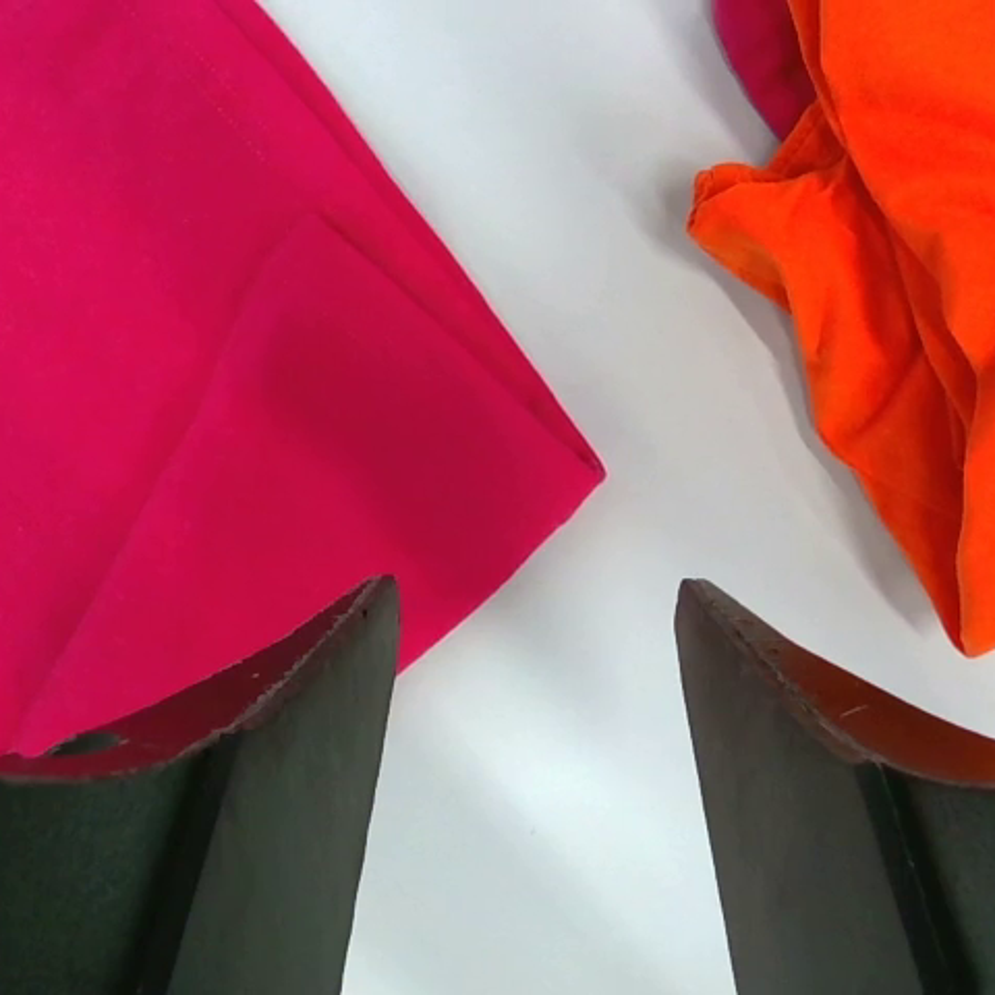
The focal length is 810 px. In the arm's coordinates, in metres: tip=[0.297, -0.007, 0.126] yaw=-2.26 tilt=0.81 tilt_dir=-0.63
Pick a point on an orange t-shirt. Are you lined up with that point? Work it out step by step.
Orange t-shirt: pixel (969, 226)
Spot straight below the gripper: (559, 533)
Offset right in the picture ≈ 0.096 m
Offset up in the picture ≈ 0.077 m
Picture right, in the arm's axes = (cos(yaw), sin(yaw)) = (cos(-2.26), sin(-2.26)) = (-0.636, -0.772)
Picture up, in the arm's axes = (-sin(yaw), cos(yaw)) = (0.772, -0.636)
Move = offset right × picture right + offset up × picture up = 0.096 × (-0.636, -0.772) + 0.077 × (0.772, -0.636) = (-0.002, -0.123) m
Goal = tip + move = (0.297, -0.007) + (-0.002, -0.123) = (0.295, -0.130) m
Distance to move = √((-0.002)² + (-0.123)²) = 0.123 m
Lined up (within 0.02 m)? 0.123 ≥ 0.02, so no
